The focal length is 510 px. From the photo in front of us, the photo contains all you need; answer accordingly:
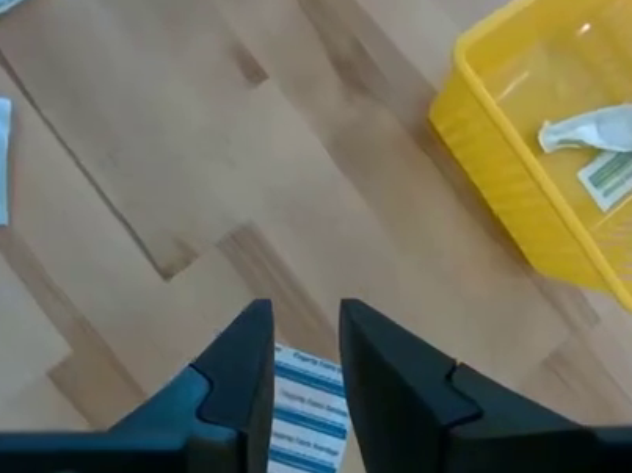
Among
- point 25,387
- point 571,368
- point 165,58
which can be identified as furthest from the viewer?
point 571,368

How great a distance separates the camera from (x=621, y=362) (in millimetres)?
243

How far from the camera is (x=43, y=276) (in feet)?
0.622

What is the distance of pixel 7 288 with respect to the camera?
18.6 cm

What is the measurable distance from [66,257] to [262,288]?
0.079 meters

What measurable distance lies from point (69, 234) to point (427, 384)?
168 mm

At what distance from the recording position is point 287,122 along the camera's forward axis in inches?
8.63

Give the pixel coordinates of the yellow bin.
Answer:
(507, 110)

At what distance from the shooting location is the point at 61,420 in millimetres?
186

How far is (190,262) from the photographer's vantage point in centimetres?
20.3

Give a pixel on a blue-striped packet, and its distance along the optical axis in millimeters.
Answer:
(300, 429), 206 millimeters

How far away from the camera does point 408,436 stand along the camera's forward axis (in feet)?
0.234

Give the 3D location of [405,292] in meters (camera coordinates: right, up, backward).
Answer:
(0.038, -0.024, -0.223)

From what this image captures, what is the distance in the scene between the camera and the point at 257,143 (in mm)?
215

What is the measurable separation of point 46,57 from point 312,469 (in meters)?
0.199

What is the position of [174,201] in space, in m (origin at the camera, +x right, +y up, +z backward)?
(-0.058, 0.014, -0.205)

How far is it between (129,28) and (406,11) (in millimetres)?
124

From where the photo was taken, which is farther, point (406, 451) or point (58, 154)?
point (58, 154)

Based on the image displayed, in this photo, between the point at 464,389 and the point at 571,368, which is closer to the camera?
the point at 464,389
